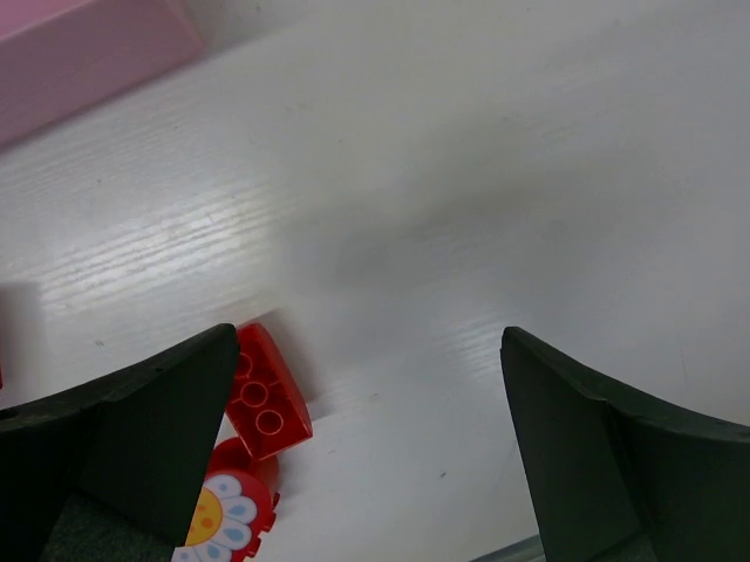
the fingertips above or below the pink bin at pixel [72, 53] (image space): Below.
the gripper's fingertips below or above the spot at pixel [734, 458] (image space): Above.
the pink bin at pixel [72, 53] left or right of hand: Left.
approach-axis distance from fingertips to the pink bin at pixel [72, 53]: 0.084 metres.
